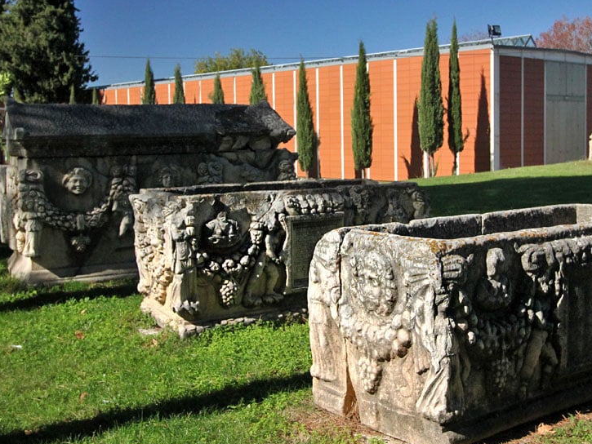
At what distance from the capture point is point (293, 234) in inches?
240

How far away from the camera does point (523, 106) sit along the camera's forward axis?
24.3 metres

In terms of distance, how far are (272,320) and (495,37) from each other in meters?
24.6

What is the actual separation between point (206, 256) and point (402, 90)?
70.6 feet

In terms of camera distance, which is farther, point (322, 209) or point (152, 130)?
point (152, 130)

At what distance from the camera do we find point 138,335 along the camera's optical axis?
601 cm

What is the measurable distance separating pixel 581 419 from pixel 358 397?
1221 millimetres

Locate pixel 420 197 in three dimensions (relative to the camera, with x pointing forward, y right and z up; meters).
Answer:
(6.85, 1.21, 0.24)

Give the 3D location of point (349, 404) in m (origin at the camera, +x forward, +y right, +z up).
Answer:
(4.04, 0.30, -1.03)

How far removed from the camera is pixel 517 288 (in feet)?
12.2

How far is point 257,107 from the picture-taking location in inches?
364

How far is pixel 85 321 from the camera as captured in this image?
6.48m

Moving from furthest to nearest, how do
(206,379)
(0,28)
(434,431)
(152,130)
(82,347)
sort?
(0,28)
(152,130)
(82,347)
(206,379)
(434,431)

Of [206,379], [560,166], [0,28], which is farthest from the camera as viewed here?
[0,28]

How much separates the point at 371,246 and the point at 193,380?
5.90 feet

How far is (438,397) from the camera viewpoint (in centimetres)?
342

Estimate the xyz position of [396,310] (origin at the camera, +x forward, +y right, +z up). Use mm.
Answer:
(3612, 513, -450)

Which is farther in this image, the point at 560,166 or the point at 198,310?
the point at 560,166

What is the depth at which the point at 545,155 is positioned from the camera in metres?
25.4

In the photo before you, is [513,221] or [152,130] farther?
[152,130]

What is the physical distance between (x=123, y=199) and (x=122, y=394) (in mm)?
3880

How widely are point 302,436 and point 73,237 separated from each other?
4995 millimetres

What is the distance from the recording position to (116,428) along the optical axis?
13.4 ft
